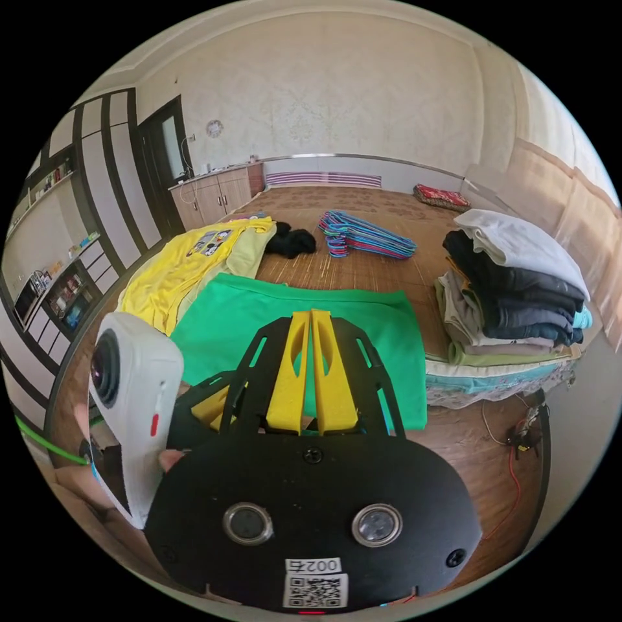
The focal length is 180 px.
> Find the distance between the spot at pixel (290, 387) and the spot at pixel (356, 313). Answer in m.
Around 0.429 metres
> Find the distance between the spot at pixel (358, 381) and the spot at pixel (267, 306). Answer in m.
Around 0.441 metres
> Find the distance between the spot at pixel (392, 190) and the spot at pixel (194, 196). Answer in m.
Around 2.426 metres
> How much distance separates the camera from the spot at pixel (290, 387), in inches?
Around 2.8 inches
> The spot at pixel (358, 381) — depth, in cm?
Around 7.4 centimetres
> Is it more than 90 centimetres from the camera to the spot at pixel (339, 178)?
Yes
